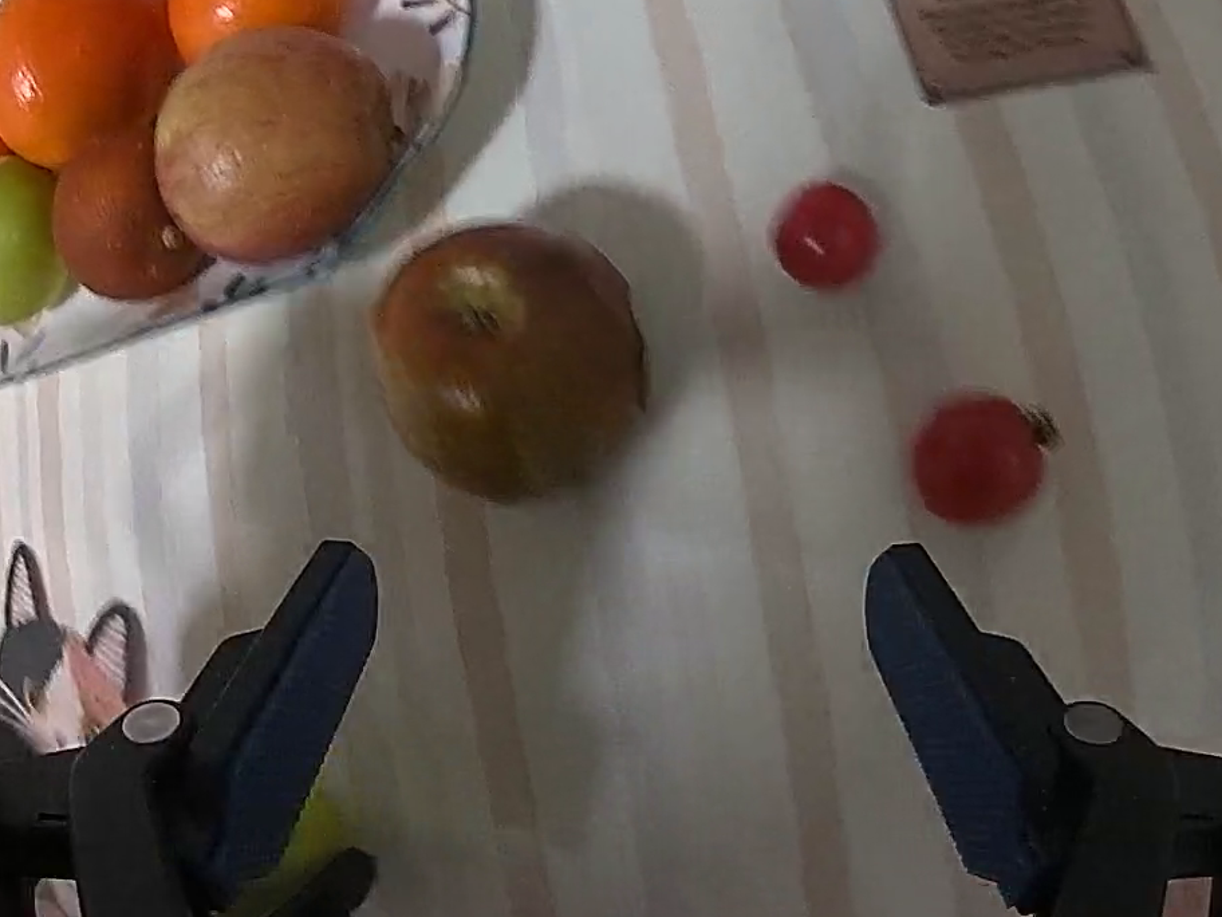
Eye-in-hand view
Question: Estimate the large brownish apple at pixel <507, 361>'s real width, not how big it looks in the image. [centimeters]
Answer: ~5.7 centimeters.

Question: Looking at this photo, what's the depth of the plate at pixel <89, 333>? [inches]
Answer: ~9.8 inches.

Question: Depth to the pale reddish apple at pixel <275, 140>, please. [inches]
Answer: ~7.2 inches.

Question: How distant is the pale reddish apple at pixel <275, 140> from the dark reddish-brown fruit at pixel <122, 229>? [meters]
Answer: ~0.067 meters.

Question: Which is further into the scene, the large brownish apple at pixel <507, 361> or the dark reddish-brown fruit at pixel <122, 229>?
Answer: The dark reddish-brown fruit.

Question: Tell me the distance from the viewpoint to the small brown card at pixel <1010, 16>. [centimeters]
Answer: ~20.8 centimeters.

